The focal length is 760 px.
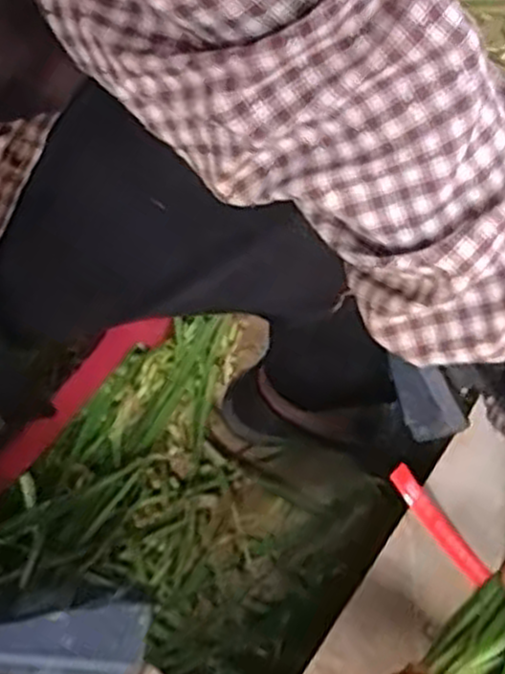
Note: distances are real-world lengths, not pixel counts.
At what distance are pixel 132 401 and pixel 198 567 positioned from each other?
171 mm

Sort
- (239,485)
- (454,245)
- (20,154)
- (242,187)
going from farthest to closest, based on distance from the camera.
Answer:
(239,485), (20,154), (242,187), (454,245)

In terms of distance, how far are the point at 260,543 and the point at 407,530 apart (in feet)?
1.06

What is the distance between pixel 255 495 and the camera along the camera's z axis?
0.80 m

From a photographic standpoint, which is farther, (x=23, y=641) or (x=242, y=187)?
(x=23, y=641)

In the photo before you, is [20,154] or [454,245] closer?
[454,245]

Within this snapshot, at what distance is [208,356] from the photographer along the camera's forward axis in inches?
32.95

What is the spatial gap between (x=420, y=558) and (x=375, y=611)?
1.47 inches

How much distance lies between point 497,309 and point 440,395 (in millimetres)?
83

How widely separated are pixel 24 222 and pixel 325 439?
39.1 centimetres

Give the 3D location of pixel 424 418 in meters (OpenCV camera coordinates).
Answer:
(0.084, 0.038, 0.375)

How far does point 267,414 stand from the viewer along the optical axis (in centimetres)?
73.9

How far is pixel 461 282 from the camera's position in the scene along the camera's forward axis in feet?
0.92

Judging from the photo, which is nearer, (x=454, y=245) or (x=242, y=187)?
(x=454, y=245)

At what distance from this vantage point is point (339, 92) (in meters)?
0.25

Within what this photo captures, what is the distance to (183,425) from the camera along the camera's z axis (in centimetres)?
82.0

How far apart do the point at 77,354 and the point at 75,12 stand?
23.48 inches

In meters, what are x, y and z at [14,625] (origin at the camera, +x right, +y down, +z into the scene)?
(-0.090, 0.108, 0.350)

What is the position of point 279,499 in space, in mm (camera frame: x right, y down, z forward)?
(31, 150, 794)

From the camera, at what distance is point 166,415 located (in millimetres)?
823

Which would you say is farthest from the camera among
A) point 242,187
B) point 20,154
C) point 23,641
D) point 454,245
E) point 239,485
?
point 239,485

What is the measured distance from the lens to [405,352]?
320 millimetres

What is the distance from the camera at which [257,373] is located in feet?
2.34
